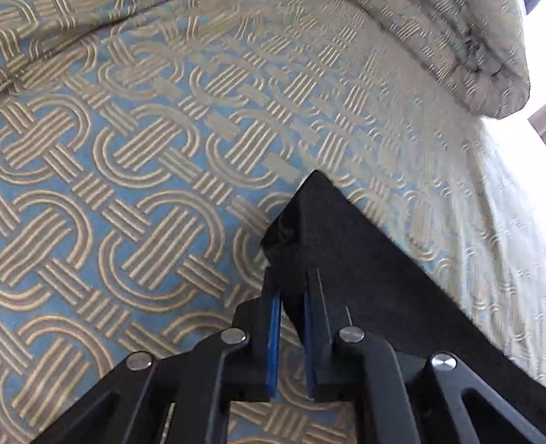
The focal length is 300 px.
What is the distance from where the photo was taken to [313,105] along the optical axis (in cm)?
30.4

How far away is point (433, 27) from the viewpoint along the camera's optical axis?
1.676ft

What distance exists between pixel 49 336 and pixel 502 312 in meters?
0.469

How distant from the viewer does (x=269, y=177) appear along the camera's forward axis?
237 millimetres

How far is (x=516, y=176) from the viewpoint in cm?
55.8

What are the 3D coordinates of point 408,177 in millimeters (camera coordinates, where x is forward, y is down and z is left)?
(325, -50, -157)

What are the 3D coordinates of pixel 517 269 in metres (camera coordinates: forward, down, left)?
(0.372, 0.086, -0.396)

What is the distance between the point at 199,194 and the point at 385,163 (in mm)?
214

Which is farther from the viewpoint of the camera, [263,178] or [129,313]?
[263,178]

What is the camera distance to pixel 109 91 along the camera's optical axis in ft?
0.666

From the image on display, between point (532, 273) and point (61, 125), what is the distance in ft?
2.250

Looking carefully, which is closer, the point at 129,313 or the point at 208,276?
the point at 129,313

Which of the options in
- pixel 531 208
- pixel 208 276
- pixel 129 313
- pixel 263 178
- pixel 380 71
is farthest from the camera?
pixel 531 208

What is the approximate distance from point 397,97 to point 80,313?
0.470m

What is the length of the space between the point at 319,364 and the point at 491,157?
0.648 m

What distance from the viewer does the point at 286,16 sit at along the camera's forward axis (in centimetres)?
37.1

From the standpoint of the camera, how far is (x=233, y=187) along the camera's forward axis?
0.219m

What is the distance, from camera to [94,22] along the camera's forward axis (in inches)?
8.01

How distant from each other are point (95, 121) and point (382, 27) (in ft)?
2.080

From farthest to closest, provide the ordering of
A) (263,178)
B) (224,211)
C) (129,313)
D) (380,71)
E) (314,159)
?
1. (380,71)
2. (314,159)
3. (263,178)
4. (224,211)
5. (129,313)

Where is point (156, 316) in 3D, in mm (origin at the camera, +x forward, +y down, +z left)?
(157, 54, 66)

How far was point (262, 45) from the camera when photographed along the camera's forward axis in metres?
0.318

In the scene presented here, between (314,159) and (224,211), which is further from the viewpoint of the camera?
(314,159)
